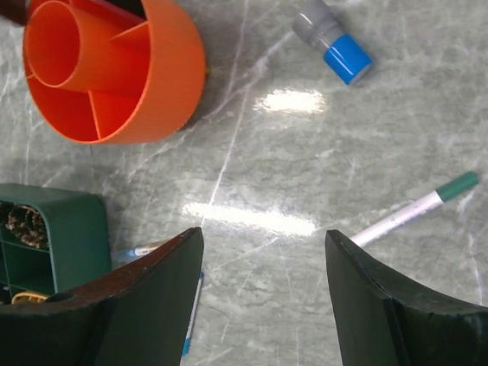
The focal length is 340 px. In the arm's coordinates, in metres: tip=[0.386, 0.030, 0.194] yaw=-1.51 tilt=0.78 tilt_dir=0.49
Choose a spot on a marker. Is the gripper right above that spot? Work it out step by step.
Marker: at (462, 183)
Spot straight below the gripper: (345, 181)
Offset right in the picture ≈ 0.094 m
Offset up in the picture ≈ 0.004 m
Picture right, in the arm's axes = (cos(yaw), sin(yaw)) = (cos(-1.51), sin(-1.51)) = (0.061, -0.998)
Picture up, in the arm's axes = (-sin(yaw), cos(yaw)) = (0.998, 0.061)
Move = offset right × picture right + offset up × picture up = 0.094 × (0.061, -0.998) + 0.004 × (0.998, 0.061) = (0.010, -0.094) m
Goal = tip + move = (0.386, 0.030) + (0.010, -0.094) = (0.396, -0.064) m
Distance to move = √(0.010² + (-0.094)²) = 0.095 m
Lined up (within 0.02 m)? 0.095 ≥ 0.02, so no
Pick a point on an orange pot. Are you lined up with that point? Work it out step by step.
Orange pot: at (116, 77)
Spot straight below the gripper: (345, 181)
Offset right in the picture ≈ -0.176 m
Offset up in the picture ≈ 0.091 m
Picture right, in the arm's axes = (cos(yaw), sin(yaw)) = (cos(-1.51), sin(-1.51)) = (0.061, -0.998)
Picture up, in the arm's axes = (-sin(yaw), cos(yaw)) = (0.998, 0.061)
Move = offset right × picture right + offset up × picture up = -0.176 × (0.061, -0.998) + 0.091 × (0.998, 0.061) = (0.080, 0.181) m
Goal = tip + move = (0.386, 0.030) + (0.080, 0.181) = (0.466, 0.211) m
Distance to move = √(0.080² + 0.181²) = 0.198 m
Lined up (within 0.02 m)? 0.198 ≥ 0.02, so no
